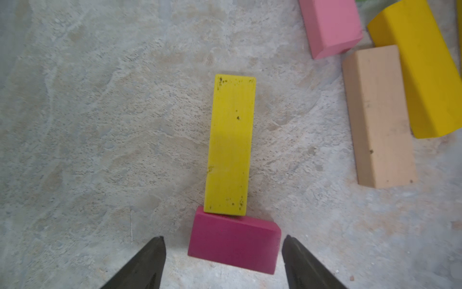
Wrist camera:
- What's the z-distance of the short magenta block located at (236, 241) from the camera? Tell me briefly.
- About 3.9 inches from the camera.
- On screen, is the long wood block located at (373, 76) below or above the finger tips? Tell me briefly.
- In the photo, the long wood block located at (373, 76) is above the finger tips.
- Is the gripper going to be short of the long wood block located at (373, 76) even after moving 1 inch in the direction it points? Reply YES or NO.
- YES
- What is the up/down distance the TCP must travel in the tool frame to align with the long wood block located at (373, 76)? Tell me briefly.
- 3.2 inches up in the wrist view.
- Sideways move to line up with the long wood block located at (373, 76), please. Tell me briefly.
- Probably 3.9 inches to the right.
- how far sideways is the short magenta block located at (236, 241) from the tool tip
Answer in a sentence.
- It comes to 0.3 inches to the right.
